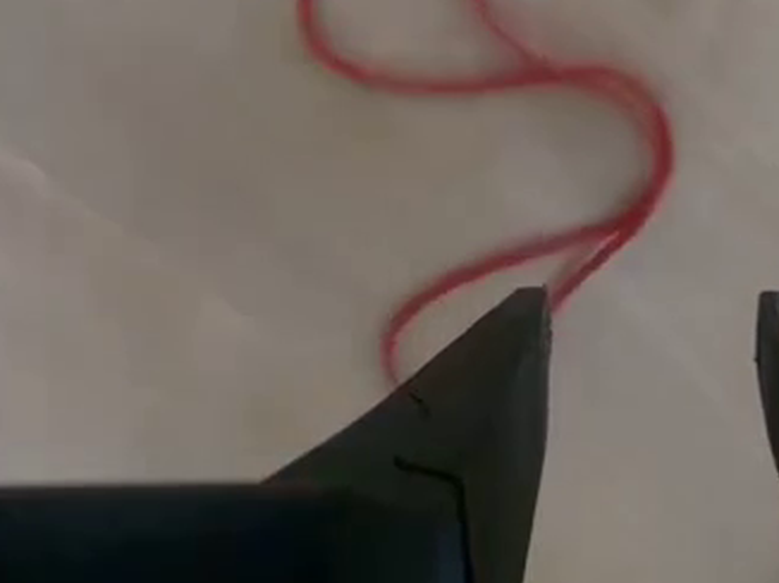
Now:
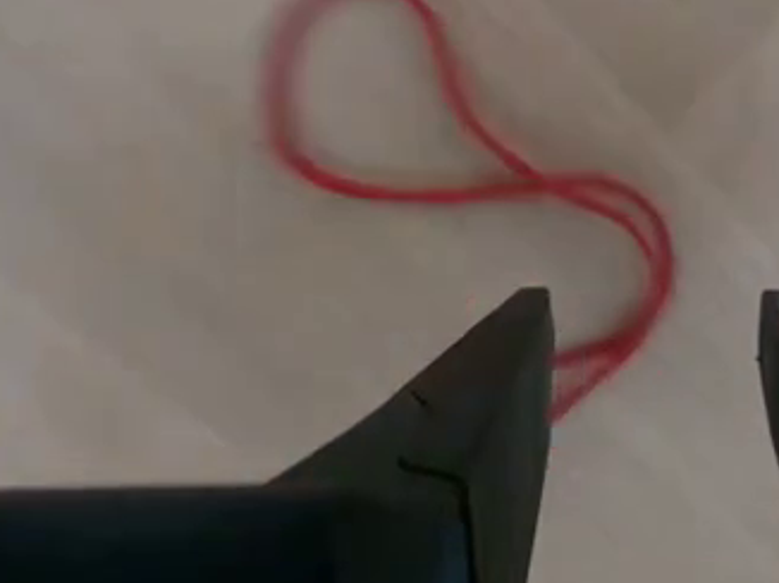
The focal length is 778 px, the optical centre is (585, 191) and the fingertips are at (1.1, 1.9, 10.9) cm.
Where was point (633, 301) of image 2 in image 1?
[635, 184]
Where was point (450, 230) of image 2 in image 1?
[468, 119]
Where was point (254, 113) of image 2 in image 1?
[283, 8]
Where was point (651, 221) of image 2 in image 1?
[650, 109]
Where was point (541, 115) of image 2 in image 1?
[547, 7]
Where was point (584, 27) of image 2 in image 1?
out of view
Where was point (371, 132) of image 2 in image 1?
[393, 24]
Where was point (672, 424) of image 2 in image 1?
[670, 299]
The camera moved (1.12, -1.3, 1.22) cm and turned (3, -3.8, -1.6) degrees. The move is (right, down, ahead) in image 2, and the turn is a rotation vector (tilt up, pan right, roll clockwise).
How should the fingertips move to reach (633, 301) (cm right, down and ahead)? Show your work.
Match in image 1: (635, 184)
Lens distortion: small
With the camera's turn undone = (635, 184) rotated by (-3, 3.8, 1.6) degrees = (687, 227)
Parallax in y = 227 - 301 = -74 px
Pixels from centre = 227 - 191 = 36 px
Depth = (focal length · move down - pixels from centre · move ahead) / parallax = (778 · (-1.3) - 36 · 1.22) / (-74) = (-1011.4 - 43.92) / (-74) = -1055.32 / (-74) = 14.3 cm
Right of the camera = (x - centre x) · depth / focal length = (633 - 585) · 14.3 / 778 = 0.9 cm
Down from the camera = (y - centre y) · depth / focal length = (301 - 191) · 14.3 / 778 = 2.0 cm
Offset = (right, down, depth) - fingertips = (0.9, 2.0, 14.3) - (1.1, 1.9, 10.9) = (-0.2, 0.1, 3.4) cm
If I closed now, would that point be between the fingertips? no
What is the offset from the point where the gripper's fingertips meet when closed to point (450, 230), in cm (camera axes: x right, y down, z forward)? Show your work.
Match in image 1: (468, 119)
Lens distortion: small
With the camera's turn undone = (468, 119) rotated by (-3, 3.8, 1.6) degrees = (522, 158)
Parallax in x = 522 - 450 = 72 px
Pixels from centre = 522 - 585 = -63 px
Depth = (focal length · move right - pixels from centre · move ahead) / parallax = (778 · 1.12 - (-63) · 1.22) / 72 = (871.36 - (-76.86)) / 72 = 948.22 / 72 = 13.2 cm
Right of the camera = (x - centre x) · depth / focal length = (450 - 585) · 13.2 / 778 = -2.3 cm
Down from the camera = (y - centre y) · depth / focal length = (230 - 191) · 13.2 / 778 = 0.7 cm
Offset = (right, down, depth) - fingertips = (-2.3, 0.7, 13.2) - (1.1, 1.9, 10.9) = (-3.4, -1.2, 2.3) cm
If I closed now, would that point be between the fingertips? no
